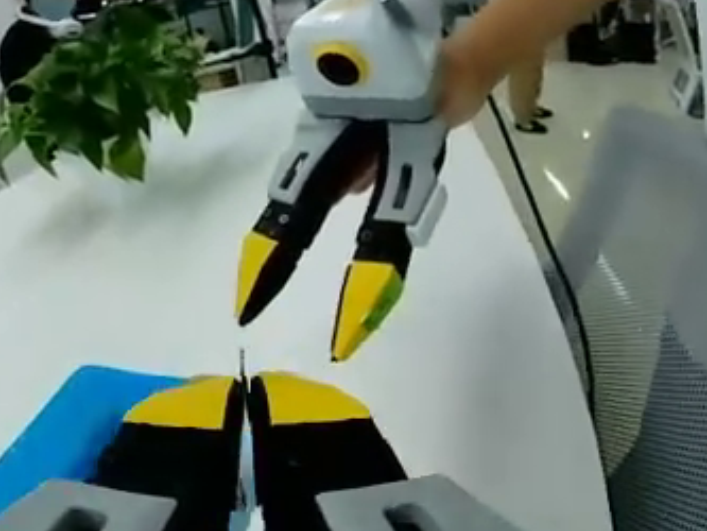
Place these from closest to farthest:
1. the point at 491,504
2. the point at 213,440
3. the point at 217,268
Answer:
the point at 213,440
the point at 491,504
the point at 217,268

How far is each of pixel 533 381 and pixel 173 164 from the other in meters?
0.81

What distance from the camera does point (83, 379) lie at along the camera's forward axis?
0.27 metres

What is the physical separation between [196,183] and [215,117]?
1.913 ft

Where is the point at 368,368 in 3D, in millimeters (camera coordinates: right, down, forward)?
(13, 78, 334)

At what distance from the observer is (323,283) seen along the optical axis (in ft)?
1.44

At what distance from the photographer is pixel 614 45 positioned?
4.18 m

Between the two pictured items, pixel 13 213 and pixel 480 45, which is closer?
pixel 480 45

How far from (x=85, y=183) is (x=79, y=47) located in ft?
1.22

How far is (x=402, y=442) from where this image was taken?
0.892ft

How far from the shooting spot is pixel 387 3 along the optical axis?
0.19 metres

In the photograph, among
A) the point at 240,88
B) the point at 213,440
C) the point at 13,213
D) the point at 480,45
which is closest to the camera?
the point at 213,440

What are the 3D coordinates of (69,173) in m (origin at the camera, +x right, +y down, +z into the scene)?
(-0.720, -0.217, 0.958)

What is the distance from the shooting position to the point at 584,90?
3724 millimetres

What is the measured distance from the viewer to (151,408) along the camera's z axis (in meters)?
0.09

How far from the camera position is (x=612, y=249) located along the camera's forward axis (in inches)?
13.16

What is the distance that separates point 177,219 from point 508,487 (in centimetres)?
55.5

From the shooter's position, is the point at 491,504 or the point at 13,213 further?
the point at 13,213

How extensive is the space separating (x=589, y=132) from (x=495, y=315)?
3091mm

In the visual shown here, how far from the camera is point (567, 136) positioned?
2.83m

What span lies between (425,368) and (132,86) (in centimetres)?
54.9

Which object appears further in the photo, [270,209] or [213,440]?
[270,209]

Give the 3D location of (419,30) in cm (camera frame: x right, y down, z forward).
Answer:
(3.8, -11.3, 20.0)
